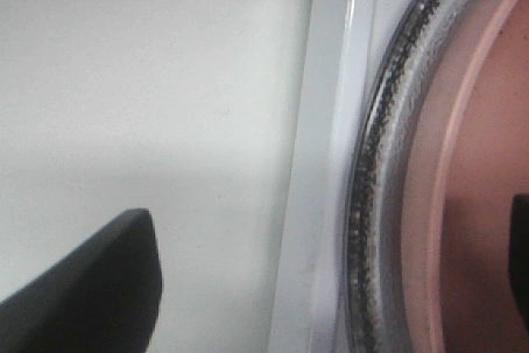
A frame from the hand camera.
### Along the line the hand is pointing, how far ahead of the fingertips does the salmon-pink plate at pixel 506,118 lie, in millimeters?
The salmon-pink plate at pixel 506,118: 68 millimeters.

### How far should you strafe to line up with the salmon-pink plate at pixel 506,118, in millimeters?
Probably 51 millimeters right.

